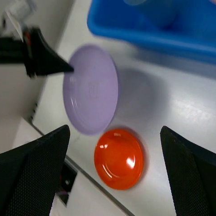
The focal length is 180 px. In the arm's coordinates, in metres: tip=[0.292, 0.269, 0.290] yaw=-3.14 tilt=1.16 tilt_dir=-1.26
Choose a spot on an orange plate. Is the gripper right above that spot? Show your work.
Orange plate: pixel (118, 158)
Spot straight below the gripper: (193, 136)
Gap right in the image ≈ -0.187 m
Gap up in the image ≈ -0.055 m
Image right, in the arm's axes = (cos(yaw), sin(yaw)) = (cos(-3.14), sin(-3.14)) = (-1.000, -0.002)
Image up, in the arm's axes = (-sin(yaw), cos(yaw)) = (0.002, -1.000)
Move = gap right * image right + gap up * image up = -0.187 * (-1.000, -0.002) + (-0.055) * (0.002, -1.000) = (0.187, 0.055) m
Goal = tip + move = (0.292, 0.269) + (0.187, 0.055) = (0.479, 0.324) m
Length of the move = sqrt(0.187^2 + 0.055^2) = 0.195 m
Lined up (within 0.02 m)? 0.195 >= 0.02, so no
